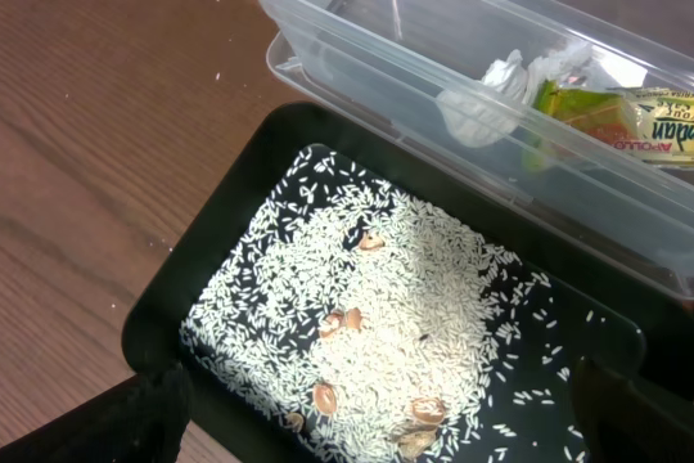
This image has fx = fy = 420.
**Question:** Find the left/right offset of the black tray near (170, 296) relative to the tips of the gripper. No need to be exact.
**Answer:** 0.13 m left, more or less.

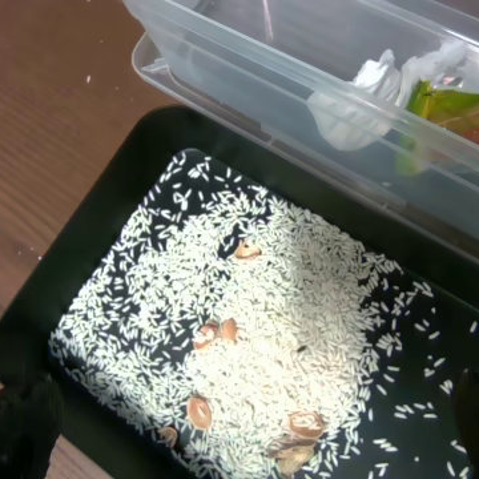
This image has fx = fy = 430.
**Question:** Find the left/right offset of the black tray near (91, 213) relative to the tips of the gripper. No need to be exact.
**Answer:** 0.10 m left, more or less.

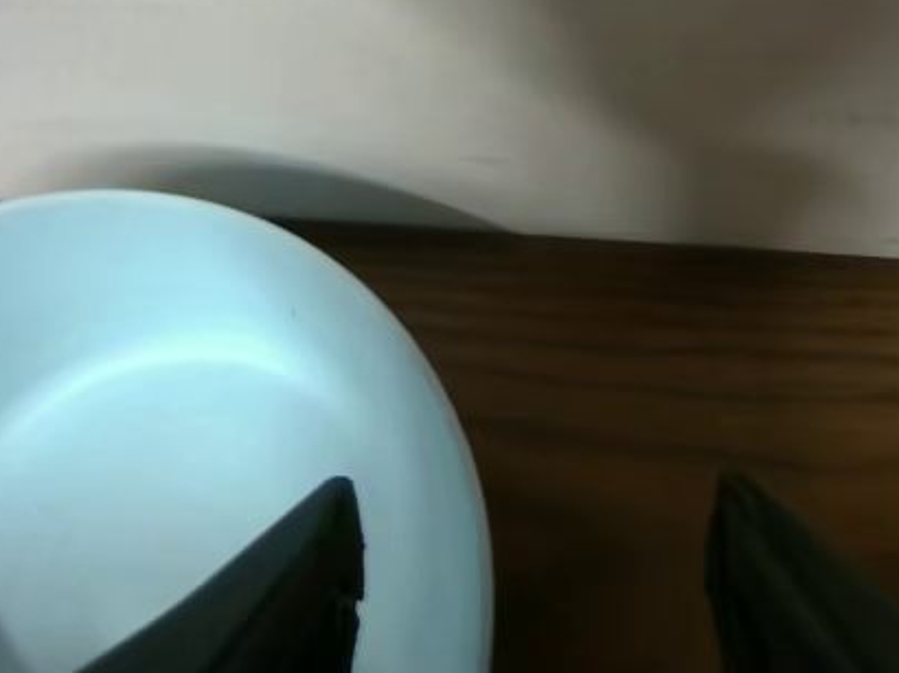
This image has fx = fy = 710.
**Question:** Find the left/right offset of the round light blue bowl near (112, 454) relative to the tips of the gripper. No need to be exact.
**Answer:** 0.08 m left, more or less.

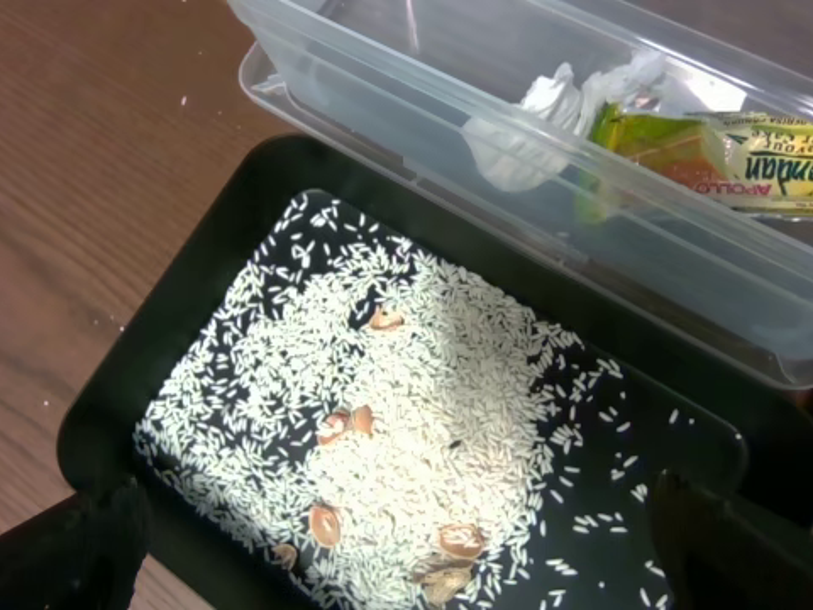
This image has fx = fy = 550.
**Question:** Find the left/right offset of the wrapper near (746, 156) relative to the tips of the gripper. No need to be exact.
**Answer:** 0.16 m right, more or less.

